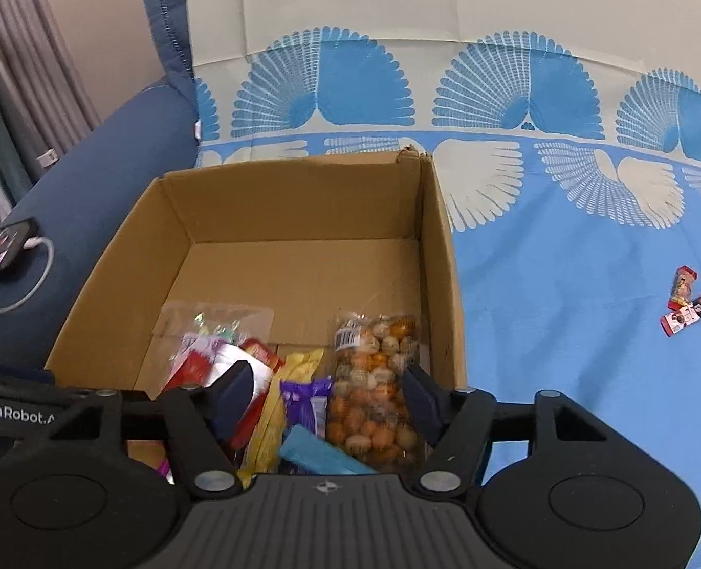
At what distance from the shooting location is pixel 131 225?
32.4cm

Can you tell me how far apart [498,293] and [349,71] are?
1.167ft

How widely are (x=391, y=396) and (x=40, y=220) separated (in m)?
0.405

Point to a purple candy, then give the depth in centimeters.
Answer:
(307, 403), 26.2 centimeters

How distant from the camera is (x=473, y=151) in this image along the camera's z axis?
1.585 ft

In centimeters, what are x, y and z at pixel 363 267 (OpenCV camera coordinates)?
(1.2, -1.7, 38.2)

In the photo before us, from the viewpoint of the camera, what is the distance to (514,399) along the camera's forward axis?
29.7 cm

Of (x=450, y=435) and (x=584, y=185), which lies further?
(x=584, y=185)

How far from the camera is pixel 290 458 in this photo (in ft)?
0.734

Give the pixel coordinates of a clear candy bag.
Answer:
(215,326)

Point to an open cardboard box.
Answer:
[443, 265]

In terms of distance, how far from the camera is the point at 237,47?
0.480 m

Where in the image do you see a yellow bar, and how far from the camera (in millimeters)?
[276, 400], 268 millimeters

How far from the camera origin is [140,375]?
0.321 meters

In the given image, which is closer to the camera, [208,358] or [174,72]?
[208,358]

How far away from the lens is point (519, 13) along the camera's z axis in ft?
1.323

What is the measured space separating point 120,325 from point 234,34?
45.1 centimetres

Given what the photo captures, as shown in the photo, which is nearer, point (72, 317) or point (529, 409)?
point (529, 409)

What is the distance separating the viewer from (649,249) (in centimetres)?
36.7

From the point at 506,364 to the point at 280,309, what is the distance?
8.56 inches

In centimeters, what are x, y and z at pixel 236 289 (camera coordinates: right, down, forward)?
(-11.6, 0.5, 38.1)
